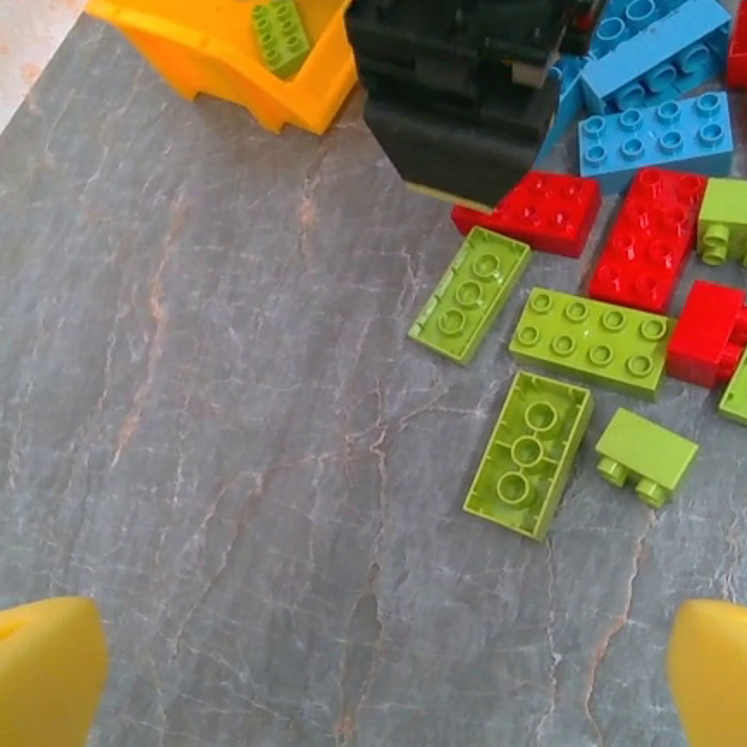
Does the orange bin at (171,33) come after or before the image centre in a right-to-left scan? after
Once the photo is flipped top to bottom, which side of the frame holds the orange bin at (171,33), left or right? left
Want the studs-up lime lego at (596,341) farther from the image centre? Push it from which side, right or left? left
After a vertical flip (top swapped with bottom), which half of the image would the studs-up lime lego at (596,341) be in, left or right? right
